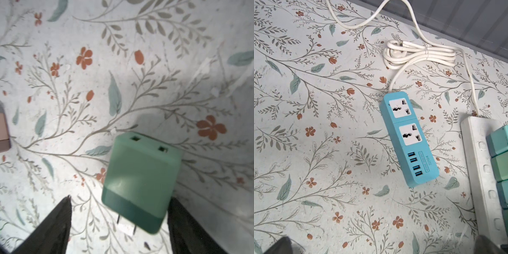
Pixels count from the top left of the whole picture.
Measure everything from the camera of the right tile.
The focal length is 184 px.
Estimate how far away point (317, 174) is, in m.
0.284
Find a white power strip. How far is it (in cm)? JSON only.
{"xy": [480, 173], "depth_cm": 32.2}
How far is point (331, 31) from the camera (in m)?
0.392
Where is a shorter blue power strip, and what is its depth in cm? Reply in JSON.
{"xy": [410, 139], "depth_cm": 31.0}
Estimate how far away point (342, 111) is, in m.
0.332
